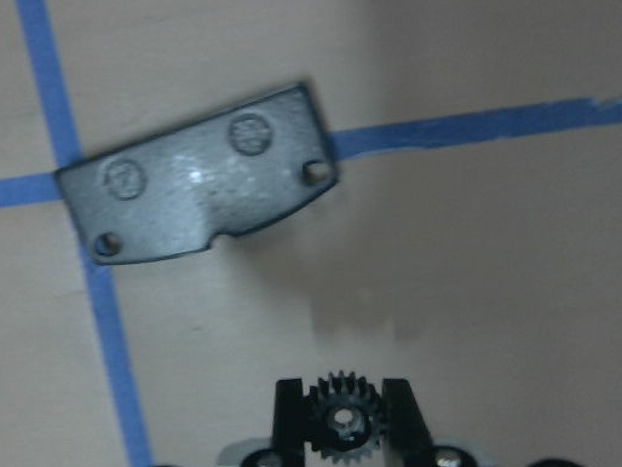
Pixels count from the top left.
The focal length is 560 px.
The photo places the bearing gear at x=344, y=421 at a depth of 0.14 m.
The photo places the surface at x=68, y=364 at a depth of 0.21 m.
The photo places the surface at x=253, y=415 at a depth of 0.21 m.
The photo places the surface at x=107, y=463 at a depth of 0.22 m.
